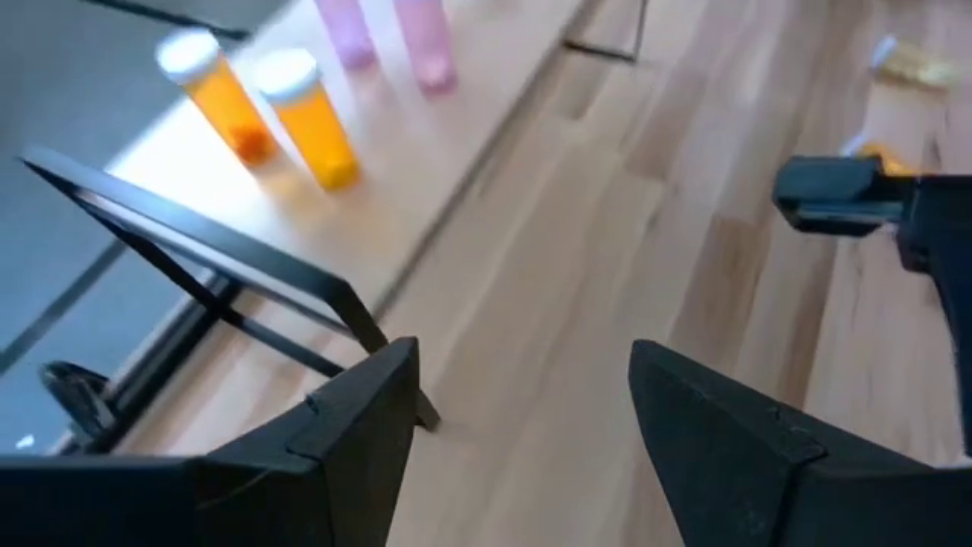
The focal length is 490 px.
From the camera's view, which side of the pink bottle at column 416, row 32 faces away from the white cap at column 187, row 52, left or right, so a sideways reach there won't hit the white cap at column 187, row 52?
right
If the white cap at column 187, row 52 tows the pink bottle at column 416, row 32 behind it, which way is the pair heading in the image, left or right?
left
